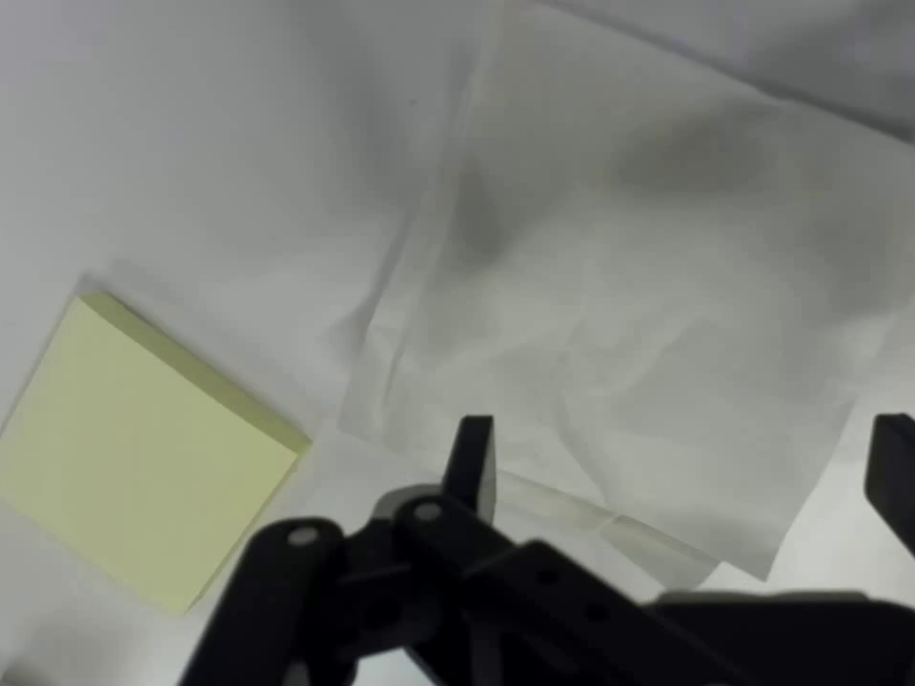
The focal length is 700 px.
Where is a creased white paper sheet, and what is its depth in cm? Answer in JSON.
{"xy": [675, 236], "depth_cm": 18.8}
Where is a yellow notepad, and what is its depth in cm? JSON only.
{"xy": [145, 458], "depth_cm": 21.7}
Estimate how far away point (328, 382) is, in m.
0.21
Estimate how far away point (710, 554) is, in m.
0.21
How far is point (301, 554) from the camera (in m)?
0.10
